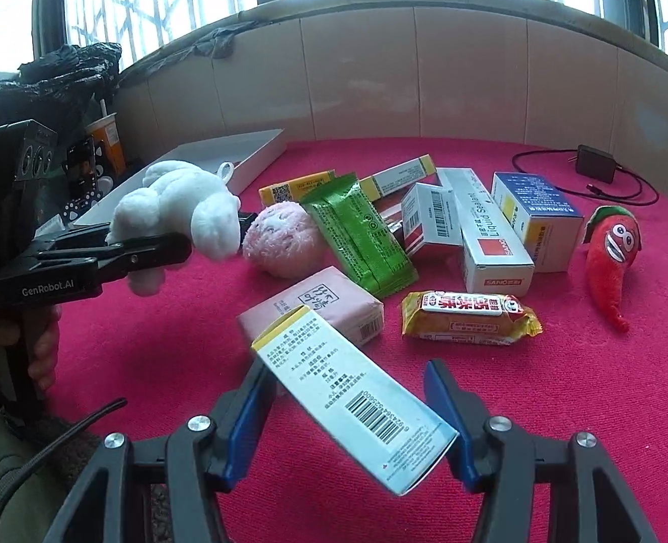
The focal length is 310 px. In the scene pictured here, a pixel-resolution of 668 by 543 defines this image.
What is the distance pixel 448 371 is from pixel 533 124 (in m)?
0.557

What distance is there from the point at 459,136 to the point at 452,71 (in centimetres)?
12.4

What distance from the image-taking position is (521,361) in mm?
150

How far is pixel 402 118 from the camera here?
0.502 m

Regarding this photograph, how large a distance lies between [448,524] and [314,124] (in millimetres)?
604

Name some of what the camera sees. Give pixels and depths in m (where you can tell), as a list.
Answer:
- green packet (359, 238): 0.213 m
- yellow snack bar (469, 321): 0.161 m
- red chili plush (610, 258): 0.159 m
- pink paper pack (323, 311)
- pink plush ball (283, 241): 0.218 m

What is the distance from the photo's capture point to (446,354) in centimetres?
16.6

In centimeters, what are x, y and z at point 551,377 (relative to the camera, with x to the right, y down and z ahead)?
(12.3, 5.9, 13.7)

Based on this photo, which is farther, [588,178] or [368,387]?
[588,178]

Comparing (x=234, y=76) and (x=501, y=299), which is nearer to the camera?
(x=501, y=299)

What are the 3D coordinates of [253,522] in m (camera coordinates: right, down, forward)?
(-0.039, 0.114, 0.104)

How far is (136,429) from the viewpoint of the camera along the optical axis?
0.477ft

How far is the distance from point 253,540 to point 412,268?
0.195 m

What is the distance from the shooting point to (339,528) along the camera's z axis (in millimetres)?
100

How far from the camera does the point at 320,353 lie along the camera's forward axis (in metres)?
0.092

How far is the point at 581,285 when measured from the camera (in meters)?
0.185

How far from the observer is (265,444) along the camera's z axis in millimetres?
139

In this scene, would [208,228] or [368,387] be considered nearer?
[368,387]
